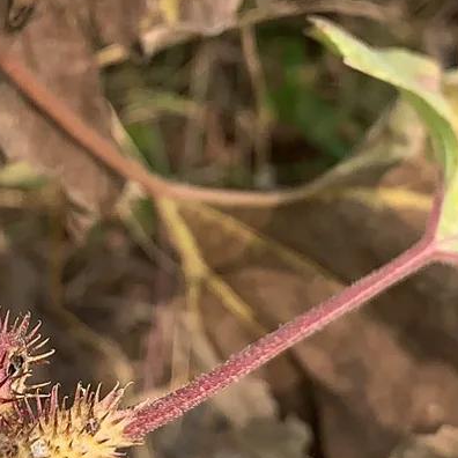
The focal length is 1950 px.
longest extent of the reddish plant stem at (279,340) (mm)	56
